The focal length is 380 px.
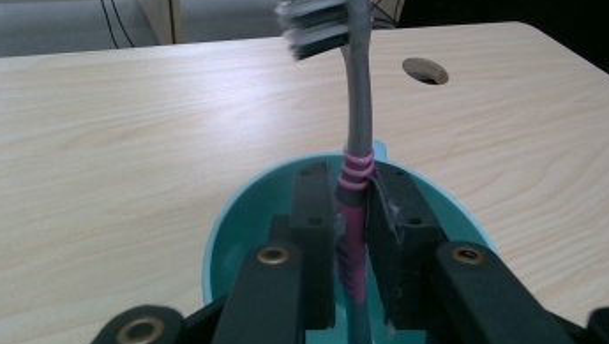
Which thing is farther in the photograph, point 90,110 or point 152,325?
point 90,110

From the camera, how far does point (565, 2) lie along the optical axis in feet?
3.446

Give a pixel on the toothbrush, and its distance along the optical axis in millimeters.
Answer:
[353,179], 97 millimeters

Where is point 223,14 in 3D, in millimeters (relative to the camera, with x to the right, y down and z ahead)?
(-361, -700, 1708)

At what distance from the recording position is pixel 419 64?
40.9 cm

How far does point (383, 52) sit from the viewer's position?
1.323 feet

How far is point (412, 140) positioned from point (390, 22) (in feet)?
6.206

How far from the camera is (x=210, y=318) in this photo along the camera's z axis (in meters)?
0.069

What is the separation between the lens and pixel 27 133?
0.251m

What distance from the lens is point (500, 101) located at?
371 millimetres

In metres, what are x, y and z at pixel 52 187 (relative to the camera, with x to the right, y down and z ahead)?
(-0.147, 0.009, 0.225)

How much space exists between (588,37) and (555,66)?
77.9cm

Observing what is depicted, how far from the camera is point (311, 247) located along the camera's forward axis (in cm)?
7.8

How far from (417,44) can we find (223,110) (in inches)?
9.80

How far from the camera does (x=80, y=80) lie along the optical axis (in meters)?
0.295

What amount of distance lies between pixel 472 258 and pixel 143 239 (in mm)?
186

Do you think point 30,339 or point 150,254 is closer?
point 30,339

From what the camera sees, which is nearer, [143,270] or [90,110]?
[143,270]
